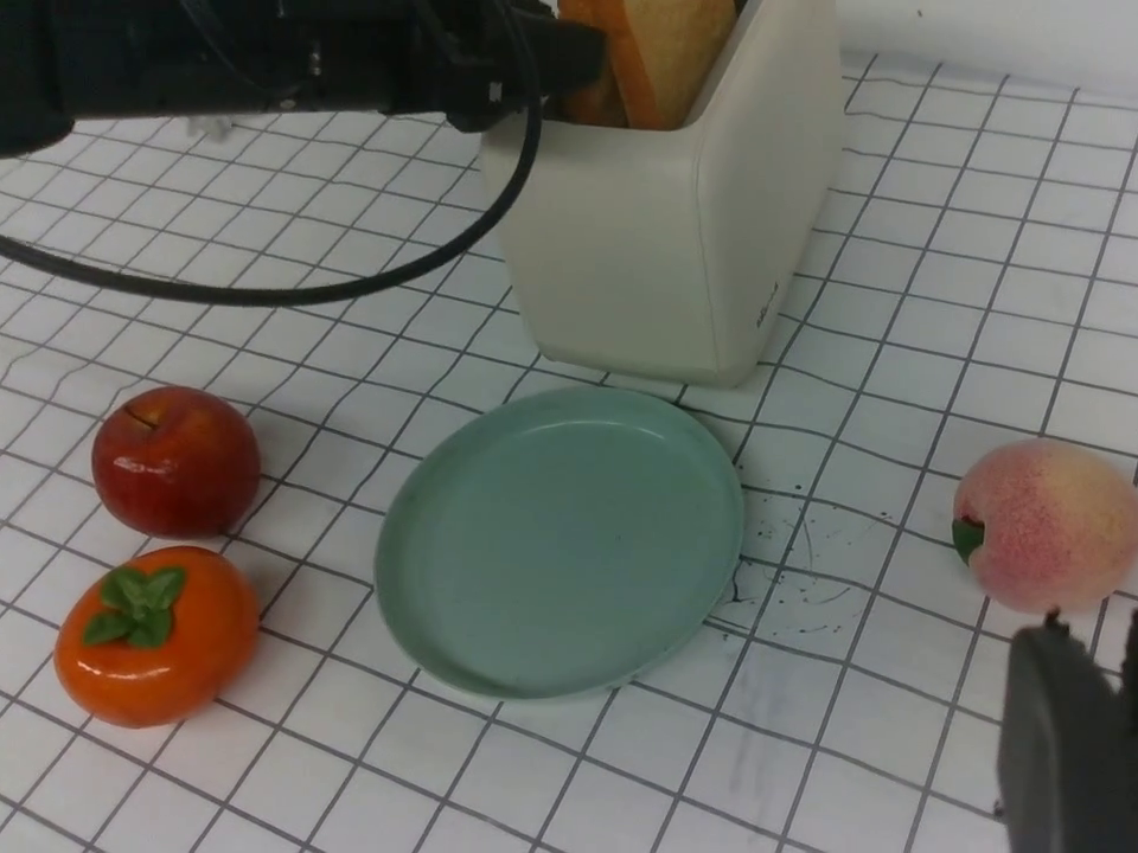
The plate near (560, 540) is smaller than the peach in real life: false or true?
False

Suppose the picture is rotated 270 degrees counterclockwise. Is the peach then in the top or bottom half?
Bottom

